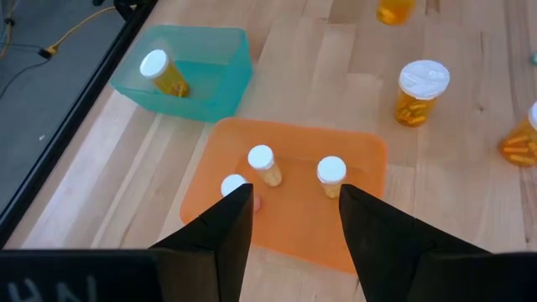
(1) After a 90-degree clockwise rotation of the image, is the round white cap at pixel <153, 64> positioned above or below the bottle at pixel <424, 76>?
Solution: above
(2) From the camera's view, does putting your hand on the right side of the round white cap at pixel <153, 64> and pushing move the round white cap at pixel <153, 64> toward the bottle at pixel <424, 76>?
Solution: no
